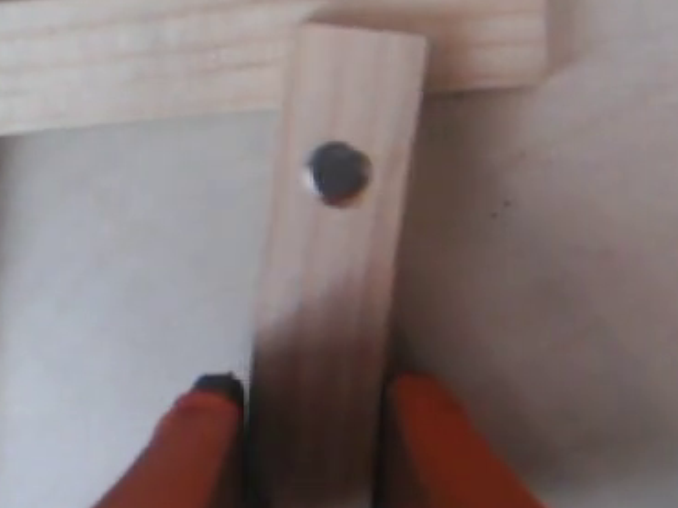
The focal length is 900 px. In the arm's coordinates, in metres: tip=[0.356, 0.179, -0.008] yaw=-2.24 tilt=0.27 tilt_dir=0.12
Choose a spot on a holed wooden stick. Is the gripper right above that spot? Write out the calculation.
Holed wooden stick: pixel (336, 255)
Where the gripper would land: (317, 441)
Offset right in the picture ≈ 0.002 m
Offset up in the picture ≈ 0.027 m
Picture right, in the arm's axes = (cos(yaw), sin(yaw)) = (cos(-2.24), sin(-2.24)) = (-0.620, -0.784)
Picture up, in the arm's axes = (-sin(yaw), cos(yaw)) = (0.784, -0.620)
Move = offset right * picture right + offset up * picture up = 0.002 * (-0.620, -0.784) + 0.027 * (0.784, -0.620) = (0.020, -0.018) m
Target = tip + move = (0.356, 0.179) + (0.020, -0.018) = (0.376, 0.161) m
Length of the move = sqrt(0.020^2 + (-0.018)^2) = 0.027 m
Lined up (within 0.02 m)? 0.027 >= 0.02, so no
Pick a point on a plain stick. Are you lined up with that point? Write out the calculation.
Plain stick: pixel (105, 57)
Where the gripper would land: (317, 441)
Offset right in the picture ≈ -0.030 m
Offset up in the picture ≈ 0.049 m
Picture right, in the arm's axes = (cos(yaw), sin(yaw)) = (cos(-2.24), sin(-2.24)) = (-0.620, -0.784)
Picture up, in the arm's axes = (-sin(yaw), cos(yaw)) = (0.784, -0.620)
Move = offset right * picture right + offset up * picture up = -0.030 * (-0.620, -0.784) + 0.049 * (0.784, -0.620) = (0.057, -0.007) m
Target = tip + move = (0.356, 0.179) + (0.057, -0.007) = (0.413, 0.172) m
Length of the move = sqrt(0.057^2 + (-0.007)^2) = 0.057 m
Lined up (within 0.02 m)? 0.057 >= 0.02, so no
